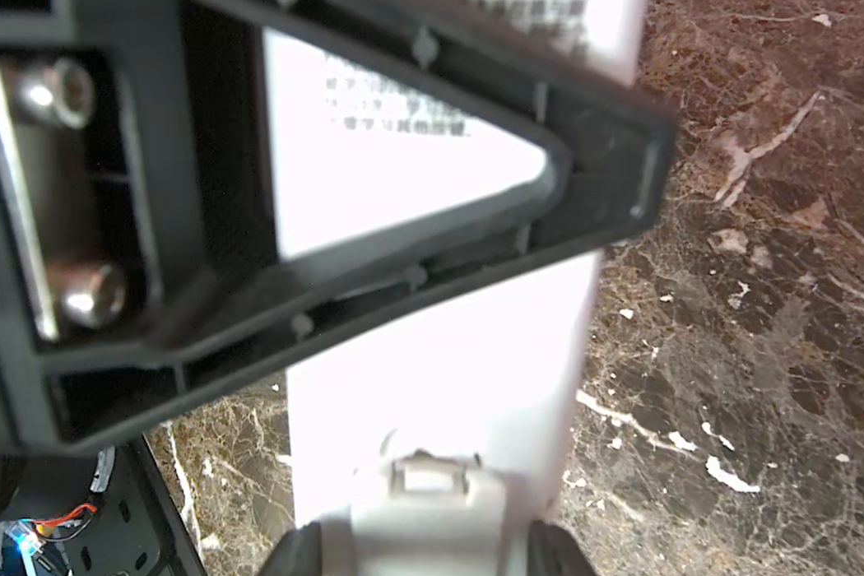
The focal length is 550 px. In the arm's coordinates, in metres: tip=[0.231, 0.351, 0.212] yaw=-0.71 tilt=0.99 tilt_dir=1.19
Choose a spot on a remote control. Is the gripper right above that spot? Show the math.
Remote control: at (431, 345)
Going straight down, the gripper lands at: (413, 557)
Offset right in the picture: about 0.013 m
Offset up in the picture: about 0.027 m
Picture right, in the arm's axes = (cos(yaw), sin(yaw)) = (cos(-0.71), sin(-0.71)) = (0.758, -0.652)
Picture up, in the arm's axes = (-sin(yaw), cos(yaw)) = (0.652, 0.758)
Move = offset right * picture right + offset up * picture up = 0.013 * (0.758, -0.652) + 0.027 * (0.652, 0.758) = (0.027, 0.012) m
Target = tip + move = (0.231, 0.351) + (0.027, 0.012) = (0.258, 0.363) m
Length of the move = sqrt(0.027^2 + 0.012^2) = 0.030 m
Lined up (within 0.02 m)? 0.030 >= 0.02, so no
